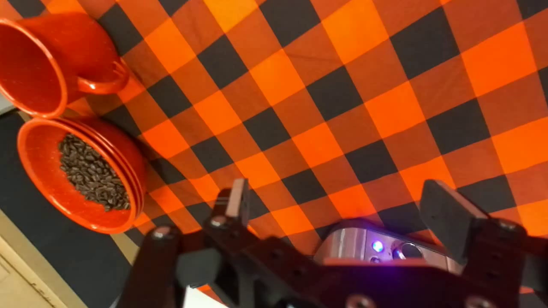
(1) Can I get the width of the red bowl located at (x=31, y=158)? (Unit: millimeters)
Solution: roughly 159 millimeters
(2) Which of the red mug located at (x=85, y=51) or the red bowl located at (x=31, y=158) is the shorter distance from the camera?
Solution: Looks like the red mug.
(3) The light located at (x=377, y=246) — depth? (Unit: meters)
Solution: Estimated at 0.316 meters.
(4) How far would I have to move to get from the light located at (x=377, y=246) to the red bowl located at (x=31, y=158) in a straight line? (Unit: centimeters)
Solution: Approximately 41.9 centimeters.
